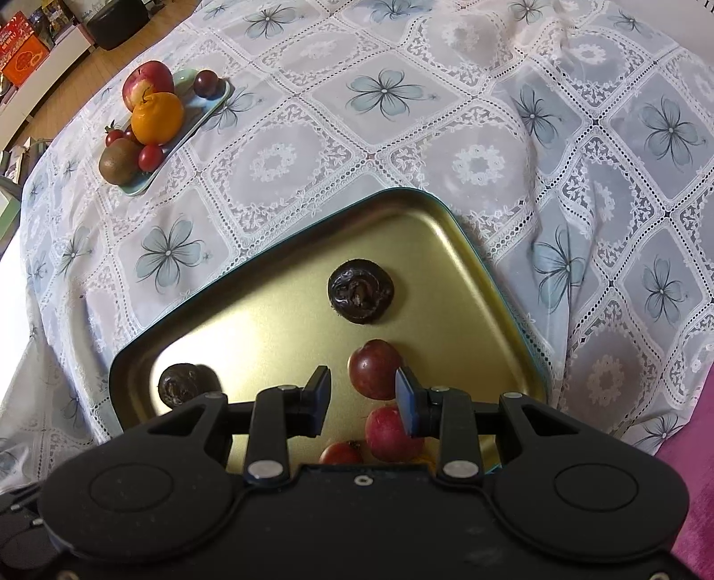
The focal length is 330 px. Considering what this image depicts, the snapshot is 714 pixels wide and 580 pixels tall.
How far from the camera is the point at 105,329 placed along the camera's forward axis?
0.848 ft

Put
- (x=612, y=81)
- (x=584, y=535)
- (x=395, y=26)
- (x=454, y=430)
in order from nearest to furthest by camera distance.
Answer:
1. (x=584, y=535)
2. (x=454, y=430)
3. (x=612, y=81)
4. (x=395, y=26)

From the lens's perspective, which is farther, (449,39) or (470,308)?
(449,39)

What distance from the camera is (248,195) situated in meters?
0.277

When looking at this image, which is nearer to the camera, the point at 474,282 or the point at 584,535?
the point at 584,535

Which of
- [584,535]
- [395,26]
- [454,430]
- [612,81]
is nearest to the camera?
[584,535]

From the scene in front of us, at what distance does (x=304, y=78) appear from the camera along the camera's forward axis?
1.020 feet

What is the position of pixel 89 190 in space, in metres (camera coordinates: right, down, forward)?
(-0.380, -0.142, 0.322)

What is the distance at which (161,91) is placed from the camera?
30.0cm

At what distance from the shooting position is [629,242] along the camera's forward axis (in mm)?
265

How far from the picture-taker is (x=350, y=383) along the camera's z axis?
23.0cm

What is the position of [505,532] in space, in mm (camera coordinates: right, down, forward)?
(22, 38, 40)

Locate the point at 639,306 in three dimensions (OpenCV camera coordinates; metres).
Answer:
(0.269, 0.013, 0.246)

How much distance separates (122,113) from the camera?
360 mm

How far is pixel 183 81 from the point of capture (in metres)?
0.346

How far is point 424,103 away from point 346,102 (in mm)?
76

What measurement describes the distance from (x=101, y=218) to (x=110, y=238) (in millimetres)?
45

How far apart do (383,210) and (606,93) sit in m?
0.281

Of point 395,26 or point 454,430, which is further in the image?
point 395,26

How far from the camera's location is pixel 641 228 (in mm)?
264

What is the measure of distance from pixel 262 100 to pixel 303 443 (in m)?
0.340

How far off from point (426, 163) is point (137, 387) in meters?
0.319

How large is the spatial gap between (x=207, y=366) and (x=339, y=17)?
455 mm
